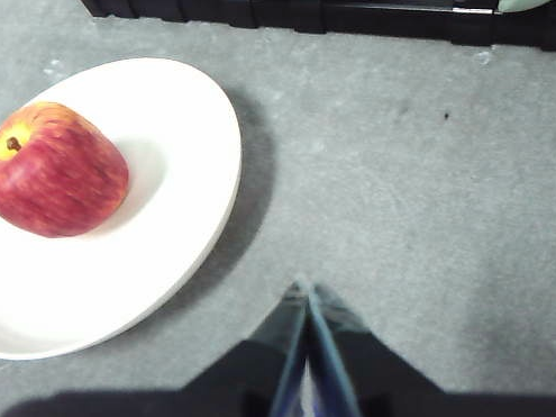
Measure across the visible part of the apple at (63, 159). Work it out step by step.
Real size ≈ 6.6 cm
Edge pixels: (13, 223), (92, 125)
Size in pixels = √((92 - 13)² + (223 - 125)²) = 126 px
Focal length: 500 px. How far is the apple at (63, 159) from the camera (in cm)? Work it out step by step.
Distance from the camera = focal length · real size / size in pixels = 500 · 6.6 / 126 = 26.2 cm
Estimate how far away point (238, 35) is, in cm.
37.2
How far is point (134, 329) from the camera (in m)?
0.269
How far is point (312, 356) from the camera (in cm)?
11.3
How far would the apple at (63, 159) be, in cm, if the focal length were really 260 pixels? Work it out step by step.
Distance from the camera = focal length · real size / size in pixels = 260 · 6.6 / 126 = 13.6 cm
